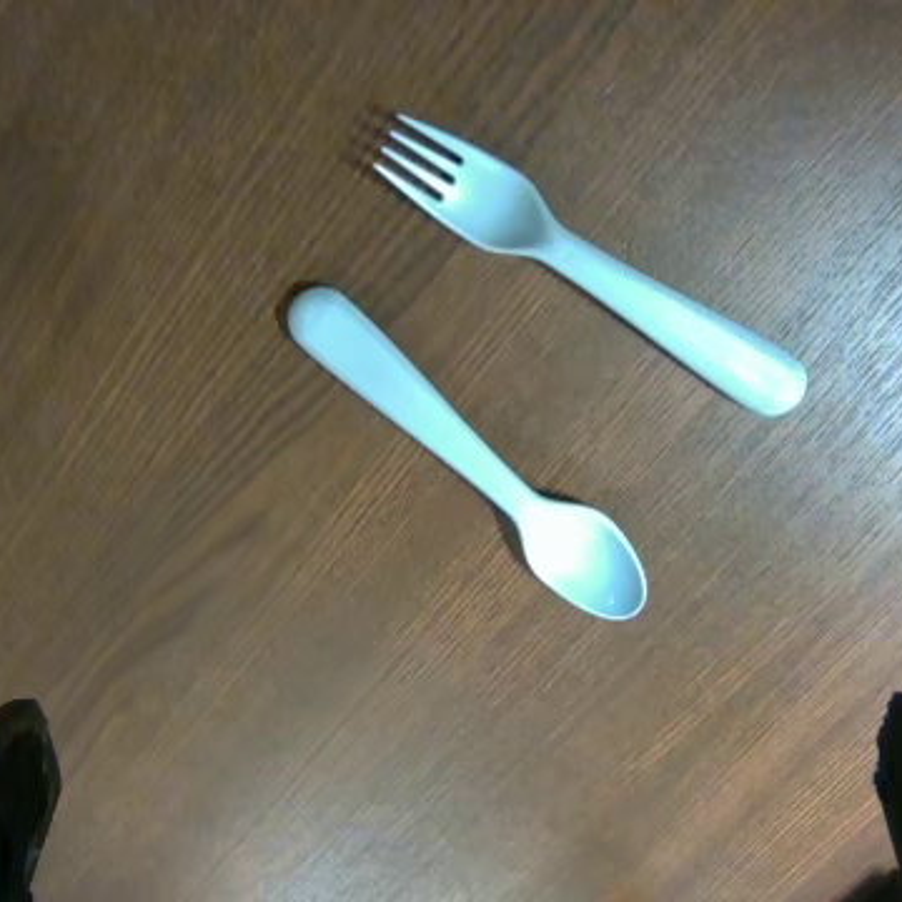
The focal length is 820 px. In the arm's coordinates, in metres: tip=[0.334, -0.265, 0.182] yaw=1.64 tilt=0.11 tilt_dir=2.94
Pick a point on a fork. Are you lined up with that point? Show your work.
Fork: at (449, 176)
Going straight down, the gripper lands at: (434, 370)
Error right in the picture ~ 0.004 m
Error up in the picture ~ 0.063 m
Picture right, in the arm's axes = (cos(yaw), sin(yaw)) = (cos(1.64), sin(1.64)) = (-0.069, 0.998)
Picture up, in the arm's axes = (-sin(yaw), cos(yaw)) = (-0.998, -0.069)
Move = error right * picture right + error up * picture up = 0.004 * (-0.069, 0.998) + 0.063 * (-0.998, -0.069) = (-0.063, 0.000) m
Target = tip + move = (0.334, -0.265) + (-0.063, 0.000) = (0.271, -0.265) m
Distance to move = sqrt((-0.063)**2 + 0.000**2) = 0.063 m
Lined up (within 0.02 m)? 0.063 >= 0.02, so no
